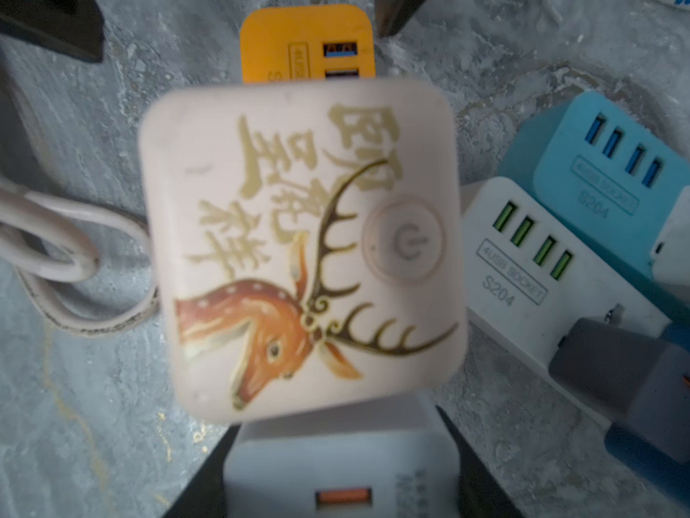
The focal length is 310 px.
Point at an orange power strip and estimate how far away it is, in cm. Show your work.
Position in the image: (306, 43)
Edge pixels: (240, 46), (373, 39)
Size in pixels = √((373 − 240)² + (46 − 39)²) = 133 px
Actual size ≈ 4.9 cm
Distance from the camera = focal length × actual size / size in pixels = 310 × 4.9 / 133 = 11.4 cm
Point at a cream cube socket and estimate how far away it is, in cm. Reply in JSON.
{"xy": [303, 250], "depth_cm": 5.5}
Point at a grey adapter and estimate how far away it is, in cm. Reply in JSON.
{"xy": [636, 390], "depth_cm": 9.8}
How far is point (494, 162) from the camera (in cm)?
15.7
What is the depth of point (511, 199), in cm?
12.6
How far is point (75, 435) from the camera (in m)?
0.136
